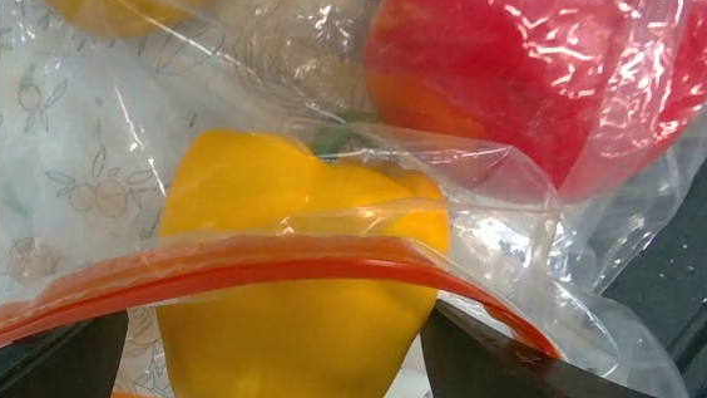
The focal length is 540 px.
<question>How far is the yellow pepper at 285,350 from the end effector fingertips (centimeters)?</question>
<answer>About 2.4 cm.</answer>
